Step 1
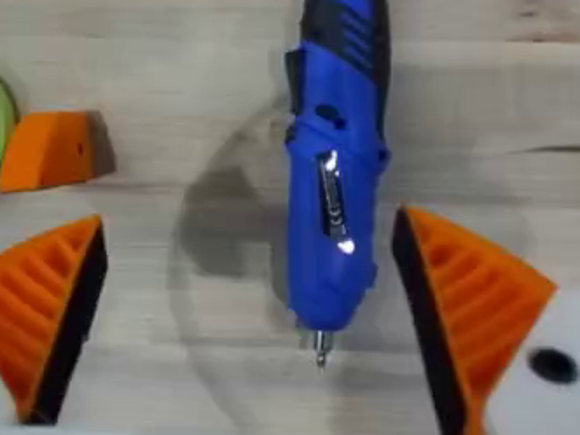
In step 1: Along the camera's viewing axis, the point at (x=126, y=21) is 36.0 cm out.
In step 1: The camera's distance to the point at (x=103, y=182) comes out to 37.0 cm.
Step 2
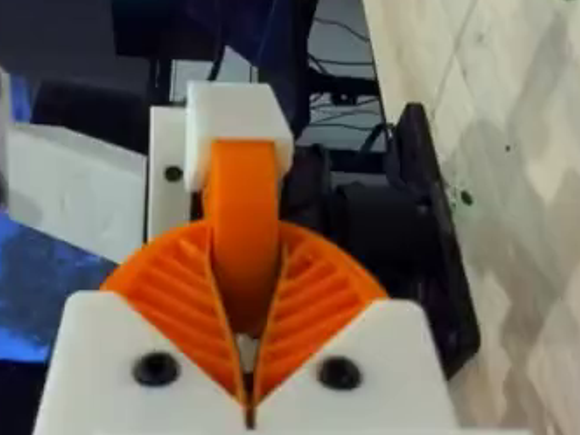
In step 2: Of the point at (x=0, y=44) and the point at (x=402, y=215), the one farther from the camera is the point at (x=0, y=44).
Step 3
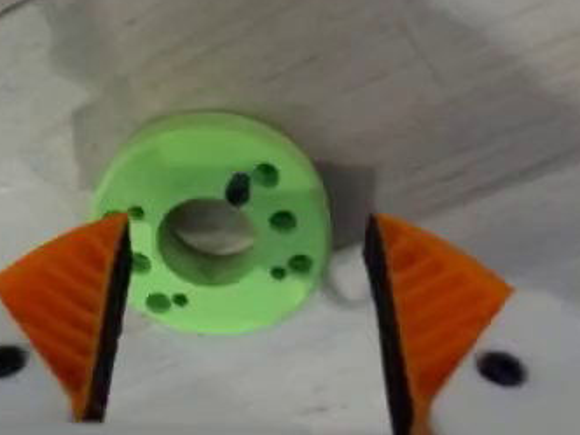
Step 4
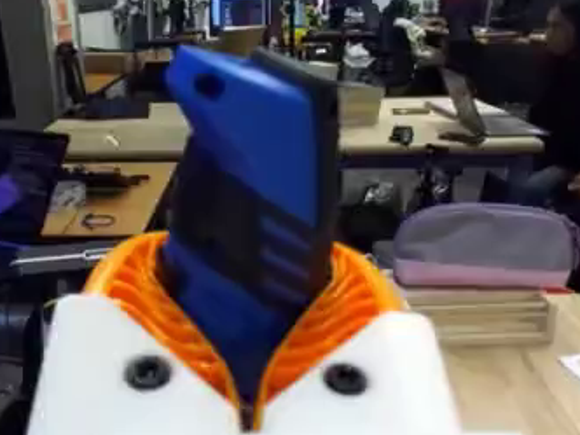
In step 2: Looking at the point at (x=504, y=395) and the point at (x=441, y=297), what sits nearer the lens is the point at (x=504, y=395).
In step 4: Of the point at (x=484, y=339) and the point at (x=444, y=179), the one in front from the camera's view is the point at (x=484, y=339).
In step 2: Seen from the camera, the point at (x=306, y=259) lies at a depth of 17.4 cm.
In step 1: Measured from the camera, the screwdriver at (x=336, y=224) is 32.9 cm away.
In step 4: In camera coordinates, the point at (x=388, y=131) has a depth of 244.1 cm.
